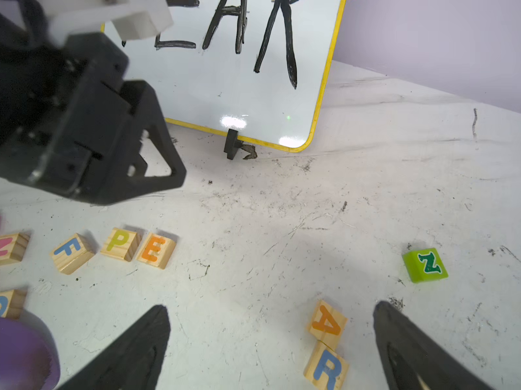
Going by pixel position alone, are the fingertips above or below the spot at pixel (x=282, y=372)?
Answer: The fingertips appear above the spot at pixel (x=282, y=372) in the shot.
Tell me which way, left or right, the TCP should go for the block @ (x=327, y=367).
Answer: I'm going with right.
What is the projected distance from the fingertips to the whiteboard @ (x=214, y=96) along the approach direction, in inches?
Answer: 10.5 in in the pointing direction.
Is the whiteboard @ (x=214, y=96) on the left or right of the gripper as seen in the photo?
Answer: Left.
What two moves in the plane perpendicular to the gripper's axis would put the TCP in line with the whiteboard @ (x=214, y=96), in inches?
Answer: You'd move 3.1 in to the left and 2.4 in up.
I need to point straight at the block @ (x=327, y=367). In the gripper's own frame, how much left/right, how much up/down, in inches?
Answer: In gripper coordinates, pointing the fingers straight at the block @ (x=327, y=367) calls for a shift of 2.0 in to the right and 5.1 in down.
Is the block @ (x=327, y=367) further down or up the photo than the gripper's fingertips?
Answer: In the photo, the block @ (x=327, y=367) appears further down.
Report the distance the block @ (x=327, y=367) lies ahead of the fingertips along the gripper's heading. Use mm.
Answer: 46 mm more.
